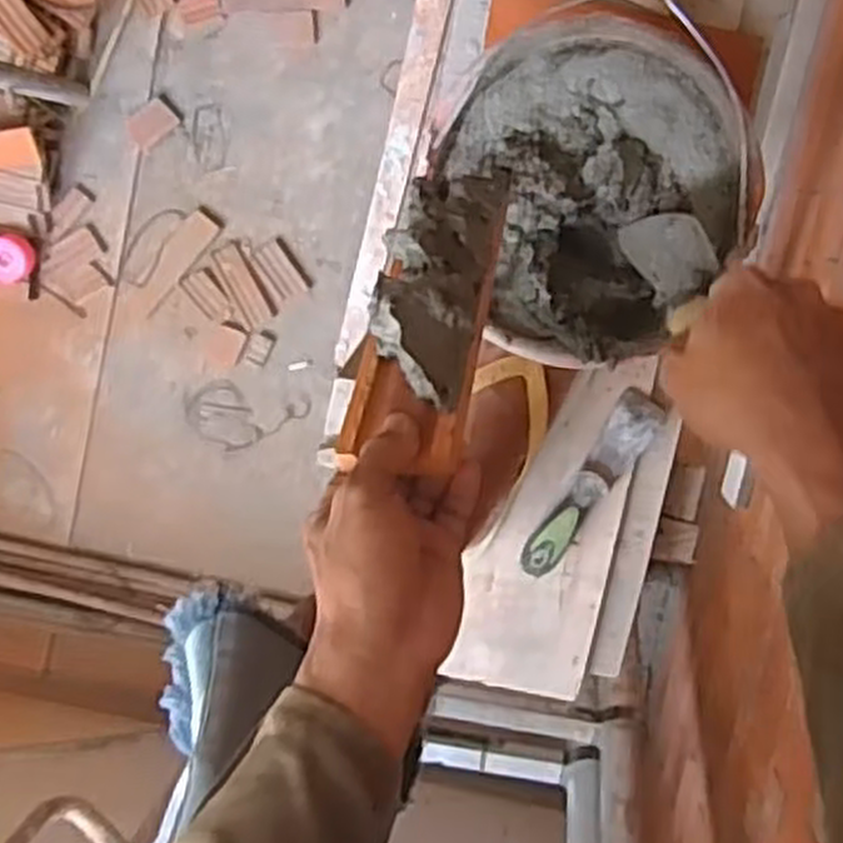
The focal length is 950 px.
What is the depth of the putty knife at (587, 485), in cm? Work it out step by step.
Edges: (651, 396), (532, 578)
Physical span across the view ≈ 19.3 cm
Apparent span = sqrt((651 - 532)^2 + (578 - 396)^2) = 217 px
Depth = focal length * physical span / apparent span = 950 * 19.3 / 217 = 84.5 cm
